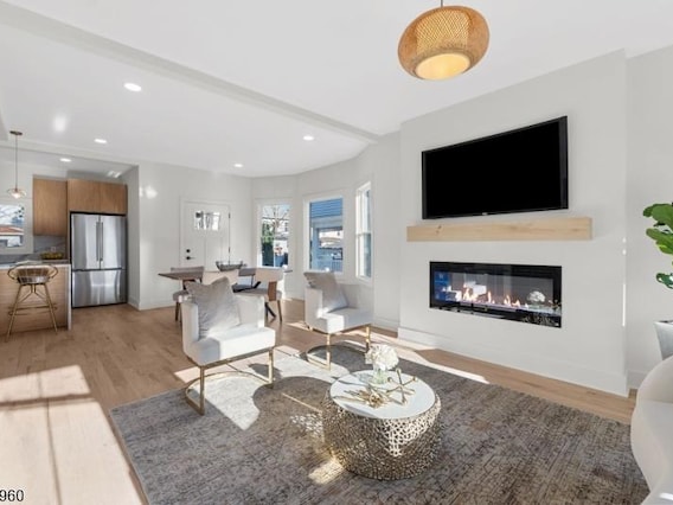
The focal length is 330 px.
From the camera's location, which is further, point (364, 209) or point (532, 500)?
point (364, 209)

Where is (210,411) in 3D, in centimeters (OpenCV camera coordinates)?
(-90, 114, 237)

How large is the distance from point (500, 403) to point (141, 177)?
20.8ft

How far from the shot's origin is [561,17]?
2.24 metres

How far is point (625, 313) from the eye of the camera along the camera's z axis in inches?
106

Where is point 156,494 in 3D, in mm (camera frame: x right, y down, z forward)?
(-857, 1157, 1587)

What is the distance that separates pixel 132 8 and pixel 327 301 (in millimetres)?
2821

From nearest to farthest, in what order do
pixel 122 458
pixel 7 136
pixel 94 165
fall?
pixel 122 458, pixel 7 136, pixel 94 165

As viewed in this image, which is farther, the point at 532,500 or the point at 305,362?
the point at 305,362

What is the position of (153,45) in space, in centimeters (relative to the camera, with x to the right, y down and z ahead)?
(-143, -162, 261)

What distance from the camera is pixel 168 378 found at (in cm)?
298

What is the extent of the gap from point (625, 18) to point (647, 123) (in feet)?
2.89

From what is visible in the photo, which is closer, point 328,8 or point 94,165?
point 328,8

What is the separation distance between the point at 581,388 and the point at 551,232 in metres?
1.33

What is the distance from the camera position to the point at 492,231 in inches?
128

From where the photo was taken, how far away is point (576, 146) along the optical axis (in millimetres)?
2824

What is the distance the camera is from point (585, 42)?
251 centimetres

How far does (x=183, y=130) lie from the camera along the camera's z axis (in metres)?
4.41

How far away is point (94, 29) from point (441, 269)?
3726mm

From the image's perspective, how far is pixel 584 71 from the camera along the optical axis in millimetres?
2761

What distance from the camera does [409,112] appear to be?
3.84 m

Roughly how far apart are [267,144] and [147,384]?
3.55m

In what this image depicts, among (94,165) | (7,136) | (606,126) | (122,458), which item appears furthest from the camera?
(94,165)
